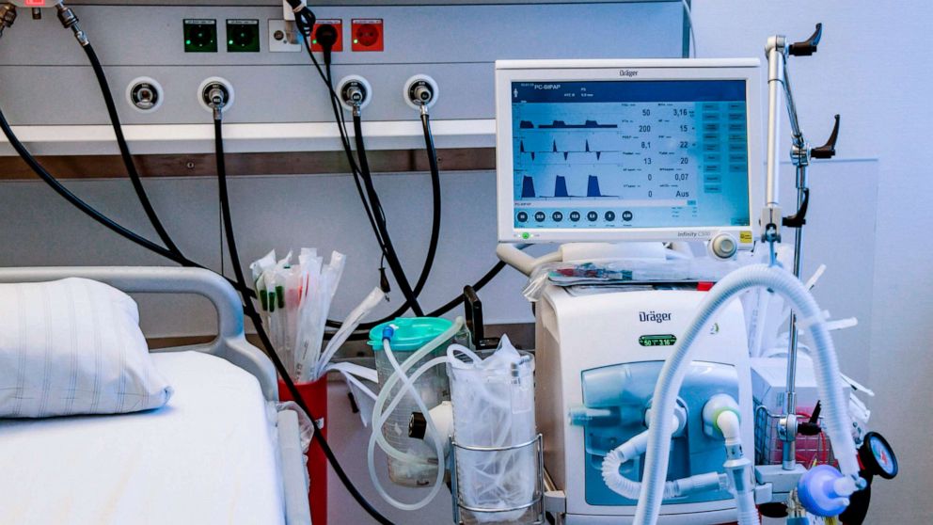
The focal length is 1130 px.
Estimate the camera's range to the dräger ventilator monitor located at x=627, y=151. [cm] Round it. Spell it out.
One hundred seventy-four centimetres.

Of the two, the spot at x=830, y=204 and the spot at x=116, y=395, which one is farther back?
The spot at x=830, y=204.

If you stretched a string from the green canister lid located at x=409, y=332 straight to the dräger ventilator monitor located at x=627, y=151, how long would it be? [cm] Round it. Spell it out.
Forty-four centimetres.

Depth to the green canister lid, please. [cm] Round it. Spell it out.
One hundred seventy-nine centimetres.

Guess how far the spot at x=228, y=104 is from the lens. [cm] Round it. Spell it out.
Two hundred one centimetres.

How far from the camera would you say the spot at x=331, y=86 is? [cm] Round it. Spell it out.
Two hundred two centimetres.

